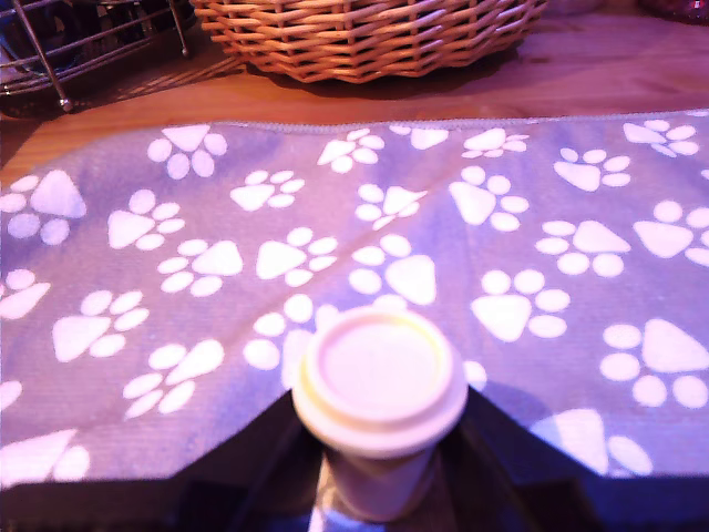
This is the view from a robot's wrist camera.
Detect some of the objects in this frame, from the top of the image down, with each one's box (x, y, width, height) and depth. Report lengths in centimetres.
- wicker basket: [191, 0, 355, 83], 26.5 cm
- metal wire rack: [0, 0, 196, 112], 29.2 cm

